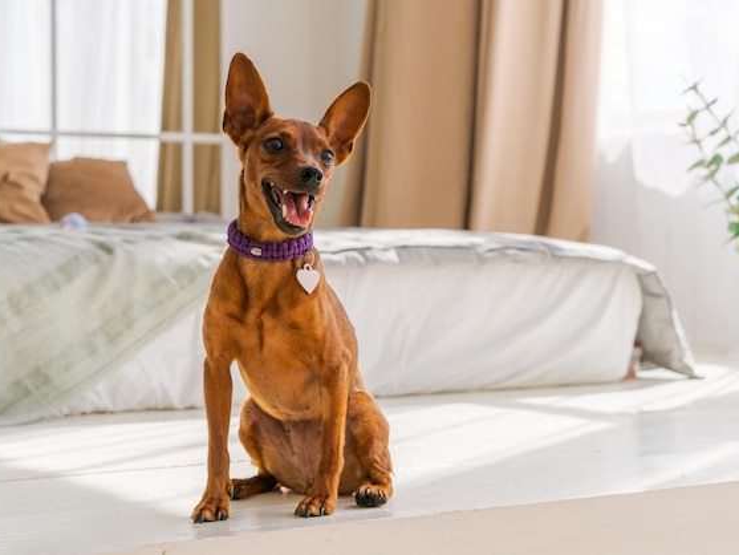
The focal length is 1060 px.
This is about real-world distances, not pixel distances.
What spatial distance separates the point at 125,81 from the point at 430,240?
2.51m

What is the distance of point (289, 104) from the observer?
520cm

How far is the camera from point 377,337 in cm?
254

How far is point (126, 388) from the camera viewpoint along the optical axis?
2300mm

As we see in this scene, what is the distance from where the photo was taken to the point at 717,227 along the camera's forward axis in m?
3.50

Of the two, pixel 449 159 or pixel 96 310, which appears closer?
pixel 96 310

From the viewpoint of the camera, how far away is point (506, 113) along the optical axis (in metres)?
4.09

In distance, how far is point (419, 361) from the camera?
260 centimetres

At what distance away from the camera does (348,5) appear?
5.28 m

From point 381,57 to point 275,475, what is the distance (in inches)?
137

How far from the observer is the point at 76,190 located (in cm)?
382

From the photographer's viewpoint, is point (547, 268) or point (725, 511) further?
point (547, 268)

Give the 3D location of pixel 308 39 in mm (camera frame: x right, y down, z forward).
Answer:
(-301, -1174, 5214)

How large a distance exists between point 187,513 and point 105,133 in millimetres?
3602

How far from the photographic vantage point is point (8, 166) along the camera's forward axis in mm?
3619

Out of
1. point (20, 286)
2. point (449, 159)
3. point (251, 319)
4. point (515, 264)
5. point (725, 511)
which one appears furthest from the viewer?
point (449, 159)

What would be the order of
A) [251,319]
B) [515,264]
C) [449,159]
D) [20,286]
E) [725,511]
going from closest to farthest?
[251,319], [725,511], [20,286], [515,264], [449,159]

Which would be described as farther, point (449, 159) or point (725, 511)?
point (449, 159)

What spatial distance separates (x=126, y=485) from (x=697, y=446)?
3.18 feet

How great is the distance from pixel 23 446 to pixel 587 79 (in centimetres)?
263

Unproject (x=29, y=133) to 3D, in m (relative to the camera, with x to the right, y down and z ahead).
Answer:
(-1.44, -0.61, 4.51)

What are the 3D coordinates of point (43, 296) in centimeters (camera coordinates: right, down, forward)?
(-68, 4, 221)

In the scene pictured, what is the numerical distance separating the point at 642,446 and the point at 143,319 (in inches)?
42.2
